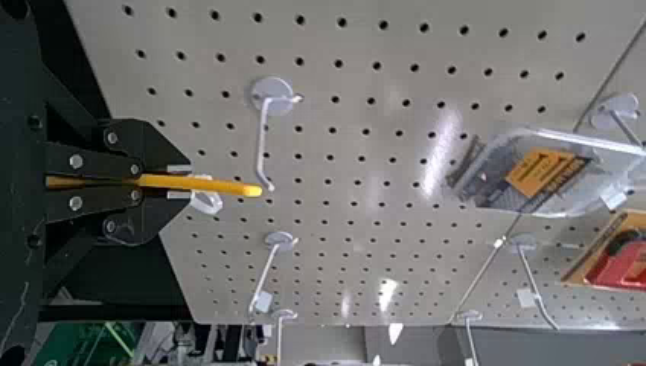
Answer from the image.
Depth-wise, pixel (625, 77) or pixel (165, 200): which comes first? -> Pixel (165, 200).
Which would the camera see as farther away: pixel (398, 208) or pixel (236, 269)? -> Pixel (236, 269).
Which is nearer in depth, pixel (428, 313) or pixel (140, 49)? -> Pixel (140, 49).
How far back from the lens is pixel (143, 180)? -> 125 mm.
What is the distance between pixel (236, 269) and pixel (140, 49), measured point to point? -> 275 mm.
